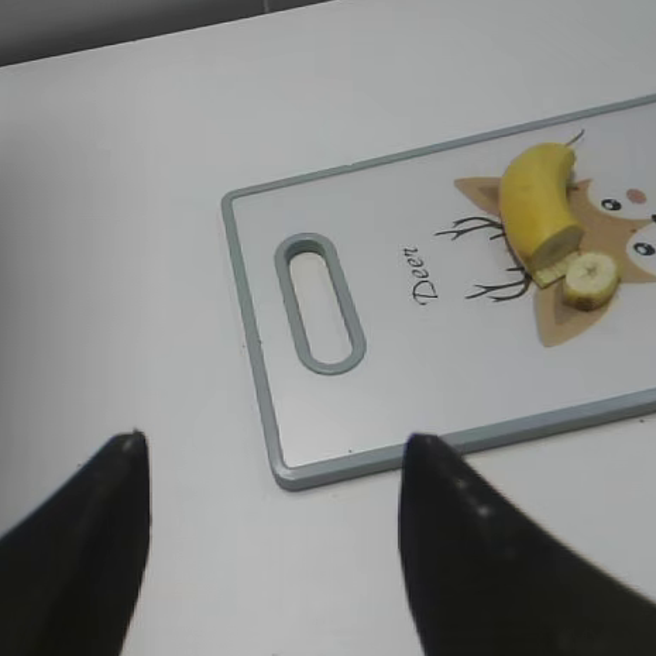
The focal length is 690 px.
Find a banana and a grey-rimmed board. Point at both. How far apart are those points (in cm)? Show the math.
Banana: pixel (593, 274), depth ≈ 38.2 cm
Grey-rimmed board: pixel (456, 364), depth ≈ 37.0 cm
Offset in the image plane ≈ 9.2 cm
Depth offset = 38.2 - 37.0 = 1.2 cm
Distance = sqrt(offset in the image plane^2 + depth offset^2) = sqrt(9.2^2 + 1.2^2) = 9.3 cm
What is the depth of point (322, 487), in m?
0.343
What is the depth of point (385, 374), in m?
0.371
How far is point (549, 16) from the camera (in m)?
0.567
